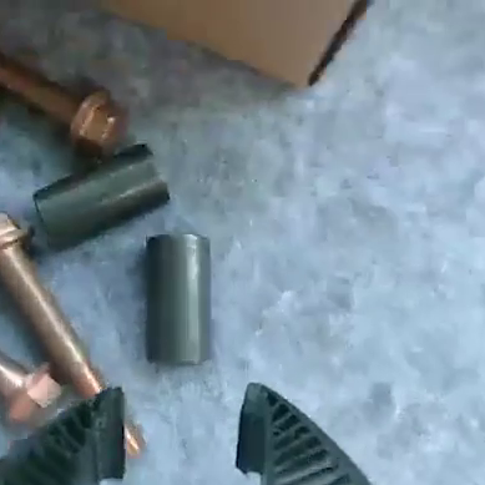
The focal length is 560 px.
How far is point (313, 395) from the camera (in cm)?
16.2
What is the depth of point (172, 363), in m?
0.156
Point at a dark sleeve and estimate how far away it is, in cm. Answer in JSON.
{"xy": [178, 299], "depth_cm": 15.5}
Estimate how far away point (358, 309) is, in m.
0.163
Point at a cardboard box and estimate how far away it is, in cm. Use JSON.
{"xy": [225, 24], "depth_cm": 15.3}
